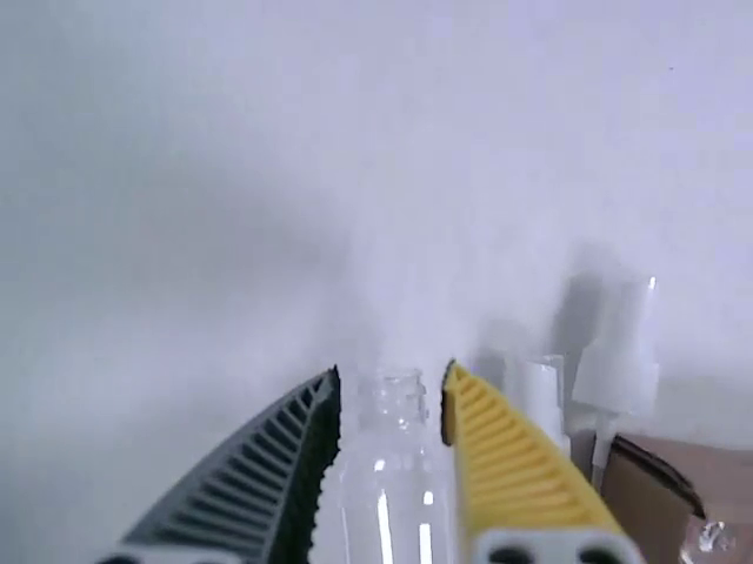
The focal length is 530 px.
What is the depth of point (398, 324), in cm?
15.5
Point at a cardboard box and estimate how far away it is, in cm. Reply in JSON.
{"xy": [667, 488], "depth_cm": 13.8}
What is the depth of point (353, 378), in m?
0.16
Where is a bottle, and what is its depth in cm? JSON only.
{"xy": [393, 502], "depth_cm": 16.4}
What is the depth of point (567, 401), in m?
0.16
